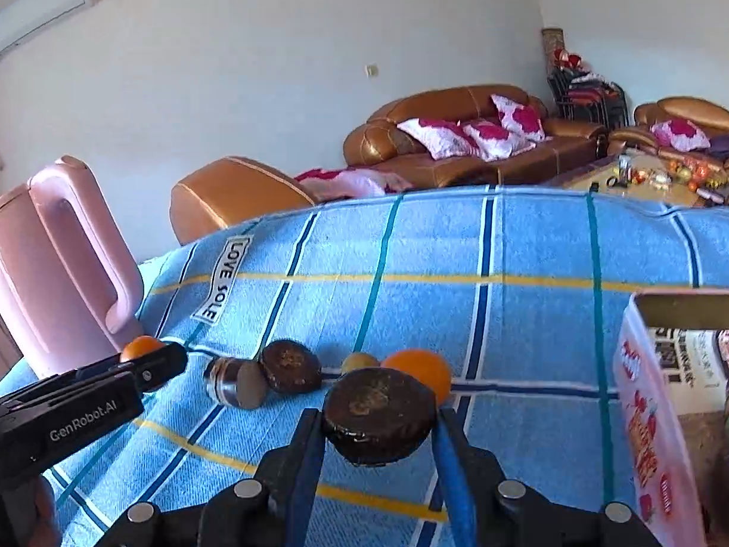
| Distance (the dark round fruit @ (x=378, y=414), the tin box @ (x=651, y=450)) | 4.5 inches |
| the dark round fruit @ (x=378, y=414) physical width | 1.4 inches |
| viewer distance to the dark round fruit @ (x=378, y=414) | 4.4 inches |
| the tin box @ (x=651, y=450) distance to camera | 4.4 inches |
